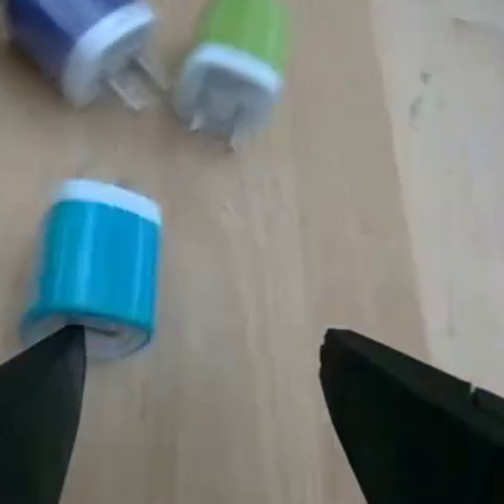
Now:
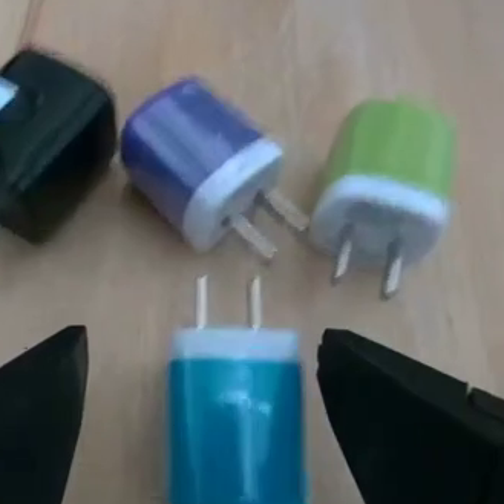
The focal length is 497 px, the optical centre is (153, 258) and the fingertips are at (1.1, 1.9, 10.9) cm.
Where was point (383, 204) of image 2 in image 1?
[233, 73]
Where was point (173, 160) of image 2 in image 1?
[56, 11]
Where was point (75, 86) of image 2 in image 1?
out of view
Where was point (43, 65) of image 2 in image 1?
out of view
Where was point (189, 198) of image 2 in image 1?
[69, 49]
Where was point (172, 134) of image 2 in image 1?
out of view
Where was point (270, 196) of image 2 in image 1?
[140, 56]
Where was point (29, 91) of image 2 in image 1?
out of view
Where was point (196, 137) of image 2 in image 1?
out of view
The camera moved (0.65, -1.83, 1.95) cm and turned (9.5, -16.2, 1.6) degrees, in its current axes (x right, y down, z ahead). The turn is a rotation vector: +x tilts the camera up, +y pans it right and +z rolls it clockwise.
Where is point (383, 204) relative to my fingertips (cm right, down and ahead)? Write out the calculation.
In image 1: (233, 73)
Lens distortion: small
Without the rotation = (233, 73) rotated by (-9.5, 16.2, -1.6) degrees = (376, 147)
Disparity in y = 147 − 204 = -57 px
Pixels from centre = 147 − 258 = -111 px
Depth = (focal length × move down − pixels from centre × move ahead) ÷ disparity = (497 × (-1.83) − (-111) × 1.95) ÷ (-57) = (-909.51 − (-216.45)) ÷ (-57) = -693.06 ÷ (-57) = 12.2 cm
Right of the camera = (x − centre x) × depth ÷ focal length = (383 − 153) × 12.2 ÷ 497 = 5.6 cm
Down from the camera = (y − centre y) × depth ÷ focal length = (204 − 258) × 12.2 ÷ 497 = -1.3 cm
Offset = (right, down, depth) − fingertips = (5.6, -1.3, 12.2) − (1.1, 1.9, 10.9) = (4.5, -3.2, 1.3) cm
Between the fingers? no
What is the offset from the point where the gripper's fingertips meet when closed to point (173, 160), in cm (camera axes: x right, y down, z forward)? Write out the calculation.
In image 1: (56, 11)
Lens distortion: small
Without the rotation = (56, 11) rotated by (-9.5, 16.2, -1.6) degrees = (195, 111)
Disparity in y = 111 − 160 = -49 px
Pixels from centre = 111 − 258 = -147 px
Depth = (focal length × move down − pixels from centre × move ahead) ÷ disparity = (497 × (-1.83) − (-147) × 1.95) ÷ (-49) = (-909.51 − (-286.65)) ÷ (-49) = -622.86 ÷ (-49) = 12.7 cm
Right of the camera = (x − centre x) × depth ÷ focal length = (173 − 153) × 12.7 ÷ 497 = 0.5 cm
Down from the camera = (y − centre y) × depth ÷ focal length = (160 − 258) × 12.7 ÷ 497 = -2.5 cm
Offset = (right, down, depth) − fingertips = (0.5, -2.5, 12.7) − (1.1, 1.9, 10.9) = (-0.6, -4.4, 1.8) cm
Between the fingers? no
